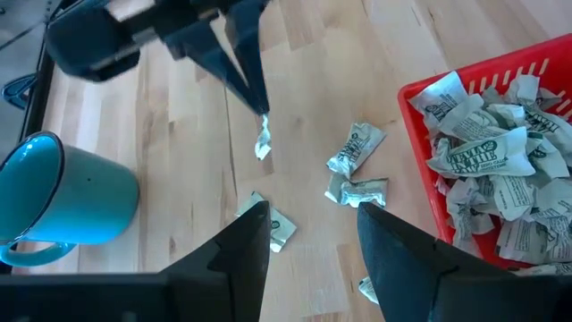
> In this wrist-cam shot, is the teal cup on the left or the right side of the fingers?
Left
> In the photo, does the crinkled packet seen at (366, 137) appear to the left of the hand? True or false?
False
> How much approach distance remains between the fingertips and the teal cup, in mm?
~145 mm
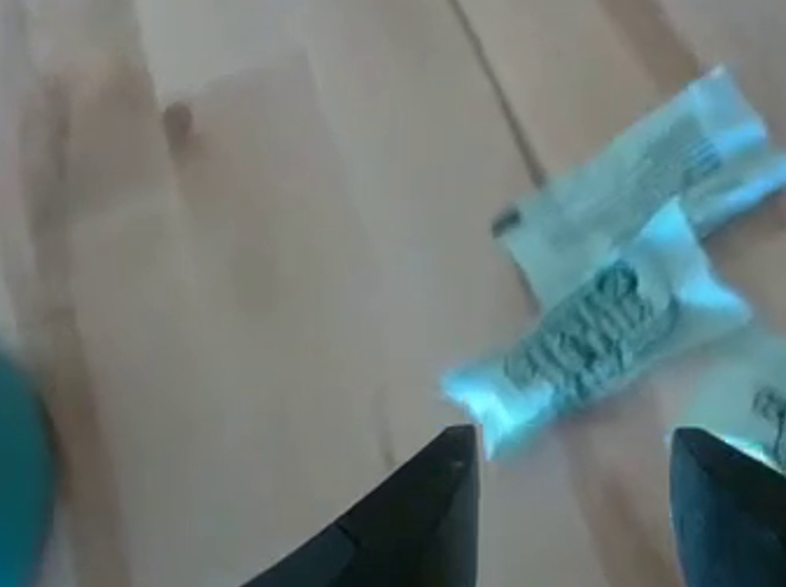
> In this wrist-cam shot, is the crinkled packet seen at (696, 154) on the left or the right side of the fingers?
Right
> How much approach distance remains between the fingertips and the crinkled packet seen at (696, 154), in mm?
~67 mm
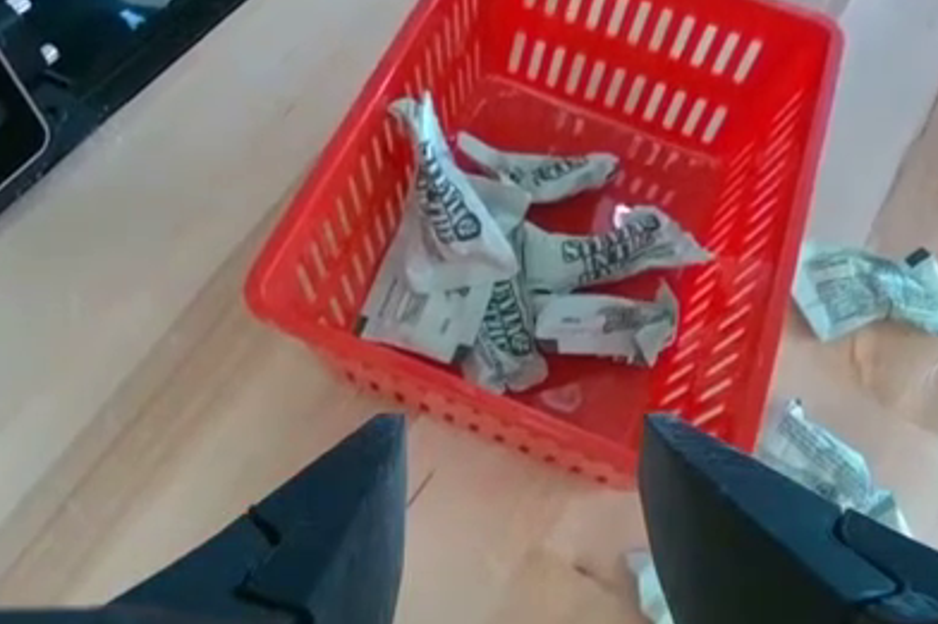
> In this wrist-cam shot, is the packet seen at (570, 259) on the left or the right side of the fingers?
Right
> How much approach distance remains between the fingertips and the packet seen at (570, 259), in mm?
~119 mm
